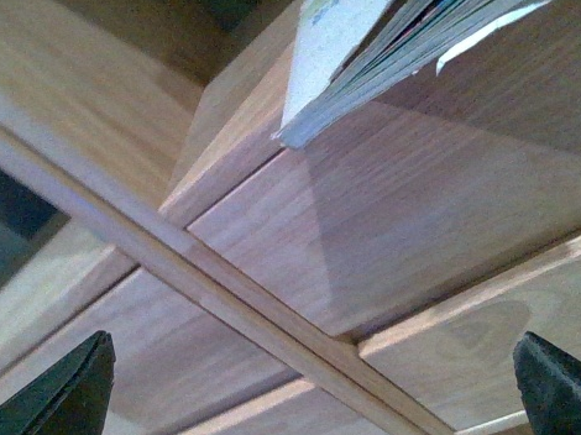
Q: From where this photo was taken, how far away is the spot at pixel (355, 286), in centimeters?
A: roughly 30.7 centimeters
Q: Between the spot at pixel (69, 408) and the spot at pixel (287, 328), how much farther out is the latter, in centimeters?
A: roughly 25.7 centimeters
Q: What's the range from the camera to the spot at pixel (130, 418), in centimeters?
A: roughly 42.1 centimeters
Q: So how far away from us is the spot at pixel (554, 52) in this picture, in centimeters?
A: roughly 21.0 centimeters
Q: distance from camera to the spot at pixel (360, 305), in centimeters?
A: roughly 32.0 centimeters
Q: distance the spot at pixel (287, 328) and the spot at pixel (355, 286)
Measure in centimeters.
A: roughly 6.1 centimeters
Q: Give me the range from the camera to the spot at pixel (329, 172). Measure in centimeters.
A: roughly 25.0 centimeters
